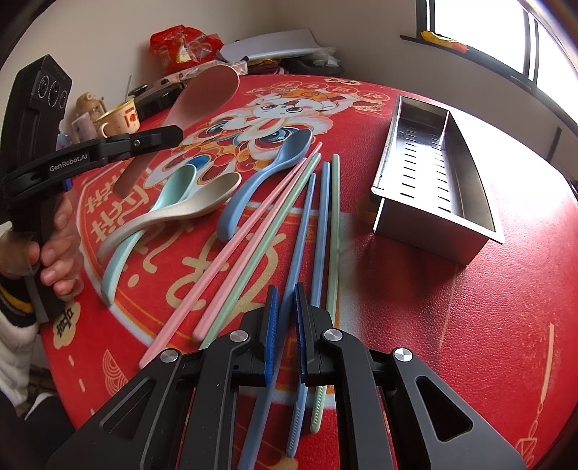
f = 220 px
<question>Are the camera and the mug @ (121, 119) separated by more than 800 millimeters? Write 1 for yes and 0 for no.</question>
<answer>0</answer>
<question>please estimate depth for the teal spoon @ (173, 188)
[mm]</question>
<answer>190</answer>
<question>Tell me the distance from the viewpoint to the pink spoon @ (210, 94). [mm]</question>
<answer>141</answer>
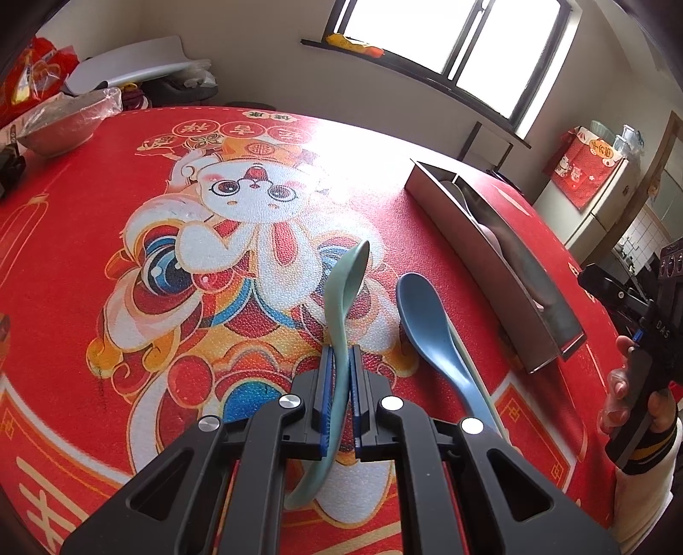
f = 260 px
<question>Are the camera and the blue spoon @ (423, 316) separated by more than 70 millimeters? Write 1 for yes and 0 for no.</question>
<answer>1</answer>
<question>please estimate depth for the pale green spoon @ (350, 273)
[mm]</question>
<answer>148</answer>
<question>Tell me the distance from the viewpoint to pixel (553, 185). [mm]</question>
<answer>1323</answer>
